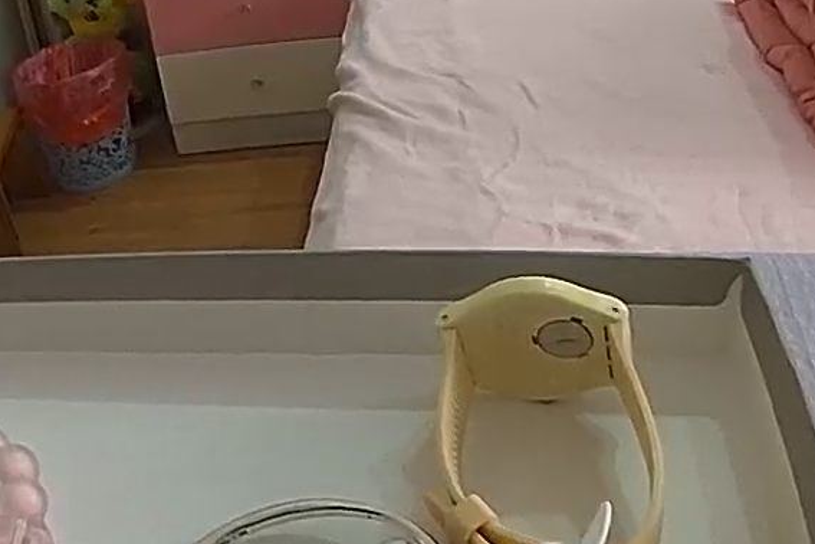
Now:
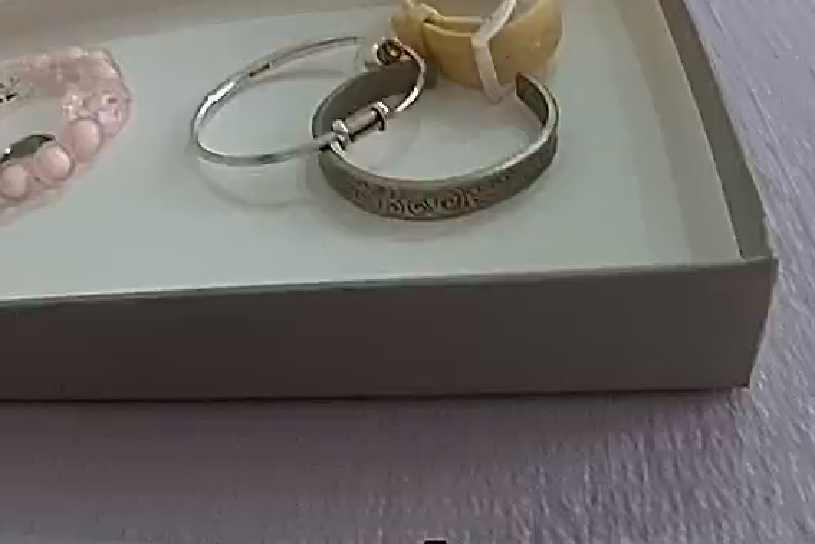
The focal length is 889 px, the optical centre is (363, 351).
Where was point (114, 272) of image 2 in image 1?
out of view
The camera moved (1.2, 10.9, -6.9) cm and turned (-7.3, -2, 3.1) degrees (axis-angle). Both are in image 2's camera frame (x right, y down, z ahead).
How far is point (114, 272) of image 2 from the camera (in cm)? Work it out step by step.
In image 1: out of view, so can't triangulate
Depth ≈ 22.4 cm
